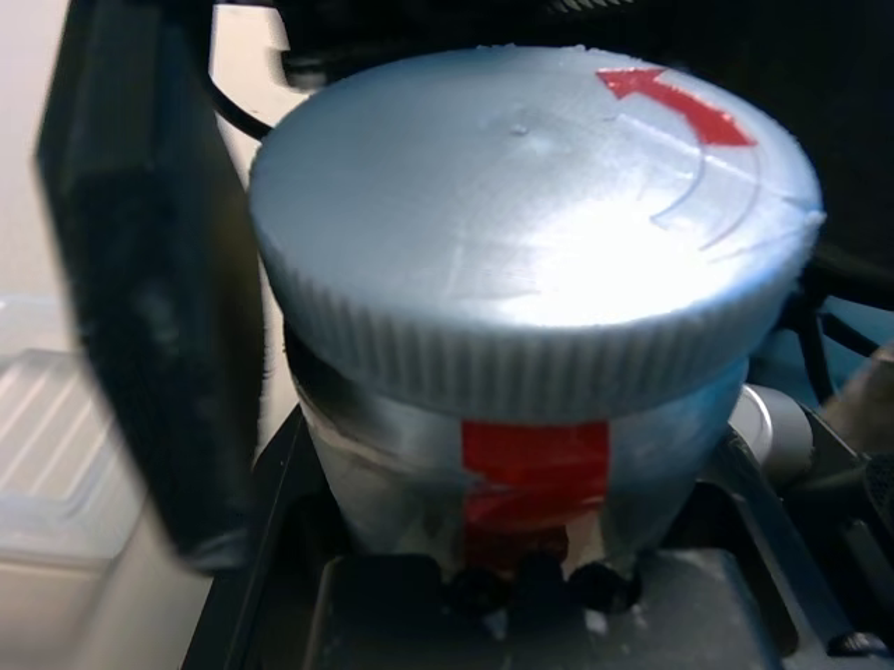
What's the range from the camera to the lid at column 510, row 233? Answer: 2.3 in from the camera.
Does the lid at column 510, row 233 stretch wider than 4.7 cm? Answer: Yes
